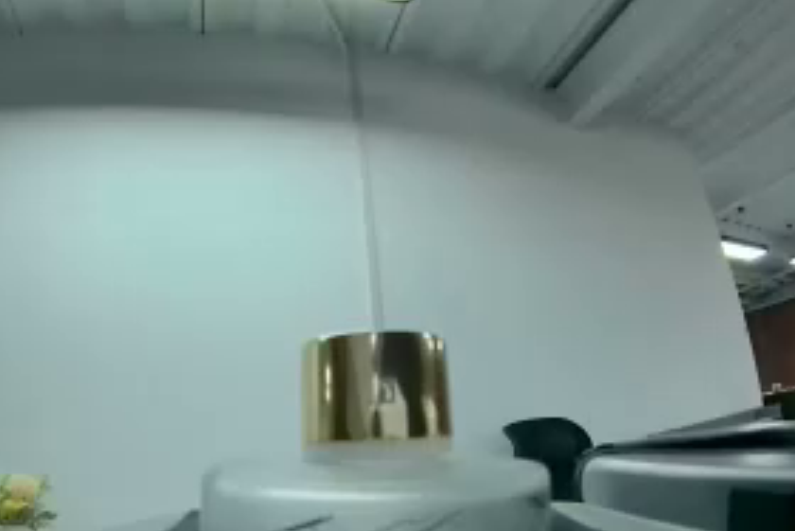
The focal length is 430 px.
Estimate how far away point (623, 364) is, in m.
1.394
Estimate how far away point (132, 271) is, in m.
1.052
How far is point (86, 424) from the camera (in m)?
0.910
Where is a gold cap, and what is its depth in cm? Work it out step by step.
Location: (379, 384)
Endpoints: (372, 334), (377, 441)
Apparent size = √((377 - 372)² + (441 - 334)²) = 107 px
Physical size ≈ 2.1 cm
Depth = focal length · physical size / apparent size = 430 · 2.1 / 107 = 8.4 cm
